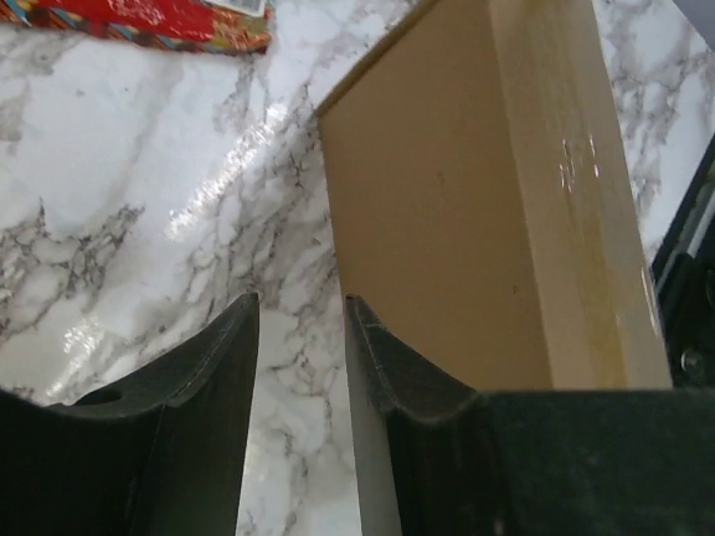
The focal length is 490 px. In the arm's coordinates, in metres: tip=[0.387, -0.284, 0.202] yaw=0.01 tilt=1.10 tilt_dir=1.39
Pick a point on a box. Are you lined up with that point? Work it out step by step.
Box: at (484, 222)
Spot straight below the gripper: (215, 321)
Offset right in the picture: about 0.088 m
Offset up in the picture: about 0.037 m
Picture right, in the arm's axes = (cos(yaw), sin(yaw)) = (cos(0.01), sin(0.01)) = (1.000, 0.010)
Picture up, in the arm's axes = (-sin(yaw), cos(yaw)) = (-0.010, 1.000)
Move = offset right * picture right + offset up * picture up = 0.088 * (1.000, 0.010) + 0.037 * (-0.010, 1.000) = (0.088, 0.038) m
New position = tip + move = (0.387, -0.284) + (0.088, 0.038) = (0.475, -0.246) m
Distance to move = sqrt(0.088^2 + 0.038^2) = 0.096 m
Lined up (within 0.02 m)? 0.096 >= 0.02, so no
